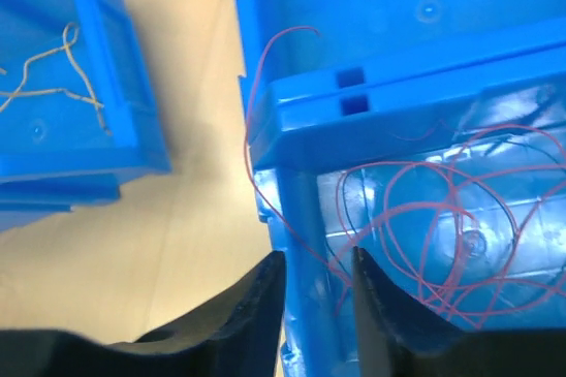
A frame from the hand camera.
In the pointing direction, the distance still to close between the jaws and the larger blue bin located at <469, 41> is 7 cm.
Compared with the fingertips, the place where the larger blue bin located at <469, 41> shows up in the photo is higher.
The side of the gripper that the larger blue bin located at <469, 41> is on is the right.
